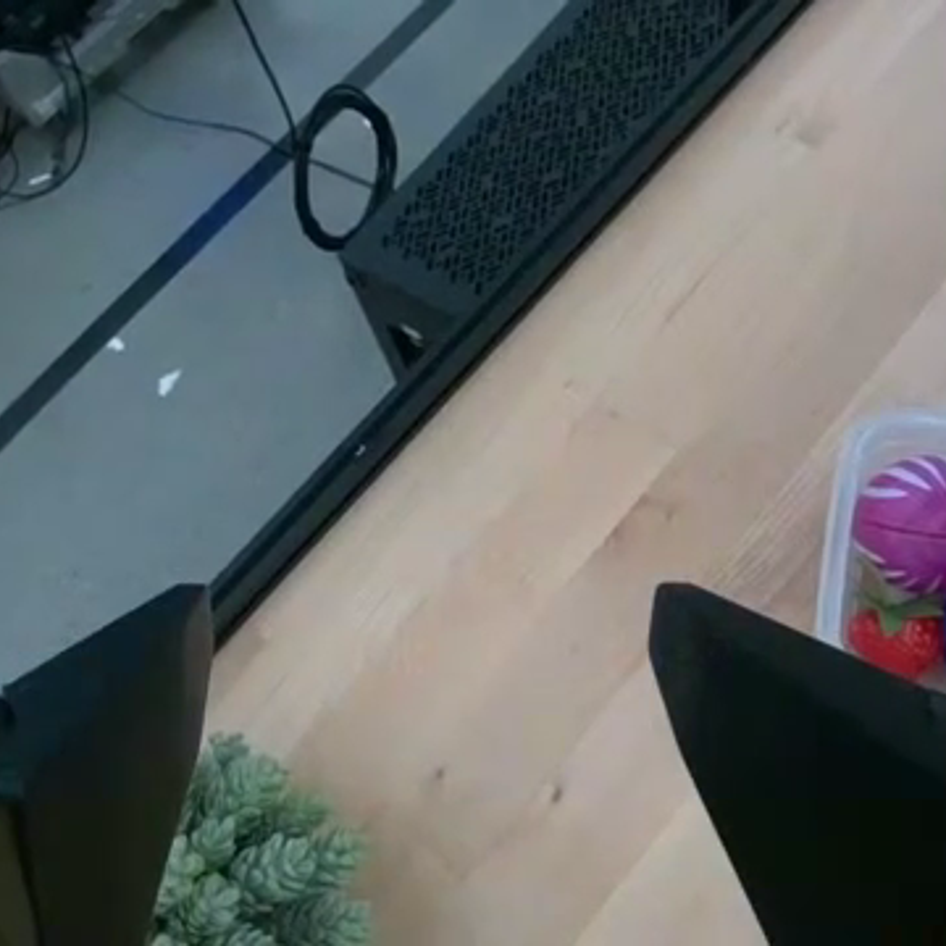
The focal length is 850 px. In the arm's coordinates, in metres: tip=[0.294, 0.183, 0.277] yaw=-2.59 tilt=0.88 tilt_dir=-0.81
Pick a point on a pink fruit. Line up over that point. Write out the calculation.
Pink fruit: at (928, 524)
Going straight down, the gripper lands at: (562, 852)
Gap right in the image ≈ 0.153 m
Gap up in the image ≈ 0.106 m
Image right, in the arm's axes = (cos(yaw), sin(yaw)) = (cos(-2.59), sin(-2.59)) = (-0.852, -0.524)
Image up, in the arm's axes = (-sin(yaw), cos(yaw)) = (0.524, -0.852)
Move = gap right · image right + gap up · image up = 0.153 · (-0.852, -0.524) + 0.106 · (0.524, -0.852) = (-0.075, -0.170) m
New position = tip + move = (0.294, 0.183) + (-0.075, -0.170) = (0.219, 0.013) m
Distance to move = √((-0.075)² + (-0.170)²) = 0.186 m
Lined up before the move (within 0.02 m)? 0.186 ≥ 0.02, so no
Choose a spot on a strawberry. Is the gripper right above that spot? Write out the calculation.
Strawberry: at (894, 631)
Going straight down, the gripper lands at: (562, 852)
Gap right in the image ≈ 0.135 m
Gap up in the image ≈ 0.069 m
Image right, in the arm's axes = (cos(yaw), sin(yaw)) = (cos(-2.59), sin(-2.59)) = (-0.852, -0.524)
Image up, in the arm's axes = (-sin(yaw), cos(yaw)) = (0.524, -0.852)
Move = gap right · image right + gap up · image up = 0.135 · (-0.852, -0.524) + 0.069 · (0.524, -0.852) = (-0.079, -0.130) m
New position = tip + move = (0.294, 0.183) + (-0.079, -0.130) = (0.215, 0.053) m
Distance to move = √((-0.079)² + (-0.130)²) = 0.152 m
Lined up (within 0.02 m)? 0.152 ≥ 0.02, so no
